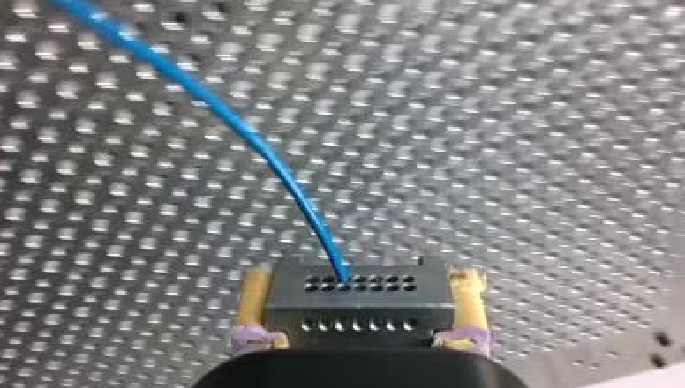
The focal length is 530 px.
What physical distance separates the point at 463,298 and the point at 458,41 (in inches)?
7.43

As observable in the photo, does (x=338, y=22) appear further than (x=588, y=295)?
No

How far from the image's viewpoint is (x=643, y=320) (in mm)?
418

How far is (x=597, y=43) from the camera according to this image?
284 mm

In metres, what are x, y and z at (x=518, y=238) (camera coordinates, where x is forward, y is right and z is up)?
(0.355, 0.118, -0.030)

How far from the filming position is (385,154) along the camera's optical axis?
307 mm

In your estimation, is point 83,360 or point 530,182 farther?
point 83,360

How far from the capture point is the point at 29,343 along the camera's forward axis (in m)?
0.35

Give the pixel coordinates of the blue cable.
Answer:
(246,133)

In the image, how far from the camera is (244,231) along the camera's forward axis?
32.5cm

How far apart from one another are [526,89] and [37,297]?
31.9 cm

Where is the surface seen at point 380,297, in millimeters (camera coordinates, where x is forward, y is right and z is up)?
(113, 8, -22)

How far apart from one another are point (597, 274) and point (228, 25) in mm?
303

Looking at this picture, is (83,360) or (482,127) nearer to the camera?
(482,127)

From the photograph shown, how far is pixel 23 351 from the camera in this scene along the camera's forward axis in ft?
1.17

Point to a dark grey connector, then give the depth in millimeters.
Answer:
(359, 302), 111 millimeters

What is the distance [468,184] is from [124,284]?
0.22 metres

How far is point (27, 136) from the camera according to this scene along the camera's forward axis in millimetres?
278

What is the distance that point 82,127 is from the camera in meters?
0.28
